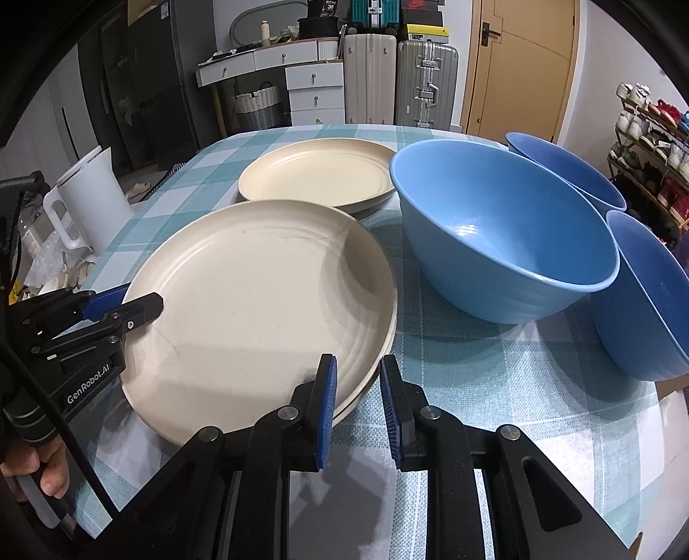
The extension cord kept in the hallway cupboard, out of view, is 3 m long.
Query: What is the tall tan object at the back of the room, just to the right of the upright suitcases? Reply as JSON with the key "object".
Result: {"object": "door"}
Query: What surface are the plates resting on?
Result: They are on a table covered with a blue-and-white checked cloth.
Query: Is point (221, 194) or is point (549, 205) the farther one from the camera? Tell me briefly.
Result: Point (221, 194) is further away.
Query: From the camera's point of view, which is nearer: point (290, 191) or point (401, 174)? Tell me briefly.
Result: Point (401, 174) is closer to the camera.
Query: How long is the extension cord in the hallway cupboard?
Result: 3 m
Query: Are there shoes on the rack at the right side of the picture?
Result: Yes, there are.
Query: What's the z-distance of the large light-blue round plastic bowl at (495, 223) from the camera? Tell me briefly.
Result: About 23.0cm from the camera.
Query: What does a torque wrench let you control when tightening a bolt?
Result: It lets you control how much turning force is applied to the bolt.
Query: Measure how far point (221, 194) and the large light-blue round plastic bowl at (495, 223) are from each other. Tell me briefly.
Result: approx 35.3cm
